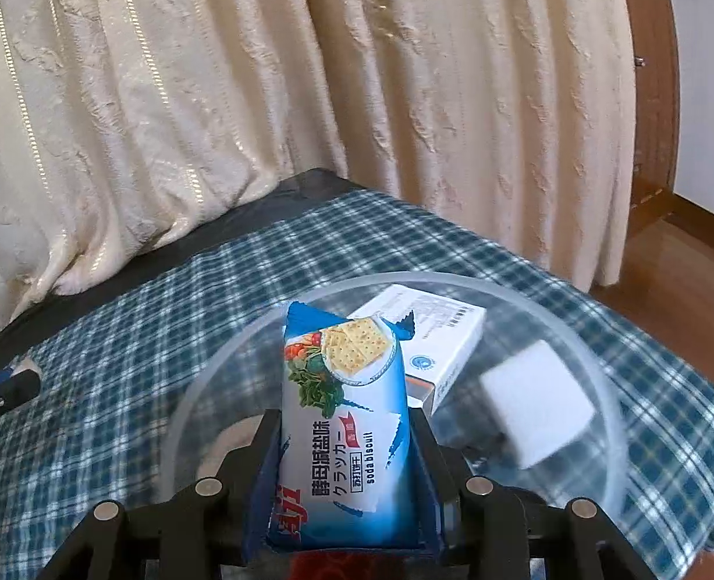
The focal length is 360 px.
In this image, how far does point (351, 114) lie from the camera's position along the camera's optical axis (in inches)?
22.01

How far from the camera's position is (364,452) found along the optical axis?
0.10 m

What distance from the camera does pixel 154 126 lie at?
435mm

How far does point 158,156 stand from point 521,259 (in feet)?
1.65

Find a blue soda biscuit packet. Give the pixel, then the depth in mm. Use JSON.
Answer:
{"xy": [345, 429], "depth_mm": 102}

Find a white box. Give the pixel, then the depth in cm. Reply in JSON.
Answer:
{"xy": [438, 341], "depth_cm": 17.2}

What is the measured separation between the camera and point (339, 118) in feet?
1.88

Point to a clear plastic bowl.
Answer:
(603, 385)

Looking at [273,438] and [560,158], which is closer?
[273,438]

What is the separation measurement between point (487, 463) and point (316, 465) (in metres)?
0.09

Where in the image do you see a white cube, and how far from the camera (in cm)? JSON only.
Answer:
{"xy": [537, 411], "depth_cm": 14.2}

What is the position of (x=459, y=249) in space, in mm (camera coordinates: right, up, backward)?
(91, 37, -309)

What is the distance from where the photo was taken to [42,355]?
33.6 centimetres

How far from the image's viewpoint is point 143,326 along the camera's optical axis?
0.32 meters

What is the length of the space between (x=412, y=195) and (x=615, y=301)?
1061 mm

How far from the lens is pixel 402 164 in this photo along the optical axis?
0.64 m

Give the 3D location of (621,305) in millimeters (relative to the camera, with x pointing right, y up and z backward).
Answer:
(1054, -31, -1146)

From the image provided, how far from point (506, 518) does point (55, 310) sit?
2.102 feet

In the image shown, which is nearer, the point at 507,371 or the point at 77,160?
the point at 507,371

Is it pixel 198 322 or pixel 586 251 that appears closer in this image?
pixel 198 322

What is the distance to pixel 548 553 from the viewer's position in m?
0.06
